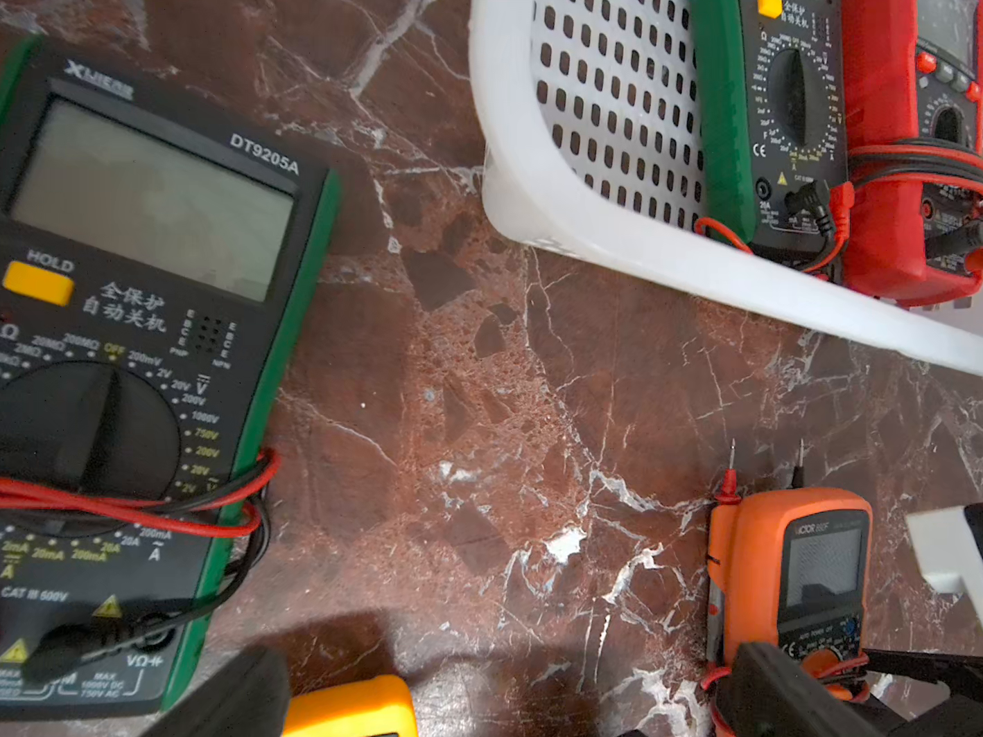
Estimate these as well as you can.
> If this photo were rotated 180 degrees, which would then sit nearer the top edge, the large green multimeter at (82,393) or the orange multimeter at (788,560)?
the orange multimeter
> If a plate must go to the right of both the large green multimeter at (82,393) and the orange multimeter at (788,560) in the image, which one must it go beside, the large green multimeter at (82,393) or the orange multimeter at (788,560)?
the orange multimeter
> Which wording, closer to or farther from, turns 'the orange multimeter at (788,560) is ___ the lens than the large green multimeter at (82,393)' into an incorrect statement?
closer to
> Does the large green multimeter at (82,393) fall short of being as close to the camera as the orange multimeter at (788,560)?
no
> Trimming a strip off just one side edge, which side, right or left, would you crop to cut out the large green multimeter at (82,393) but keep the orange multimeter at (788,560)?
left
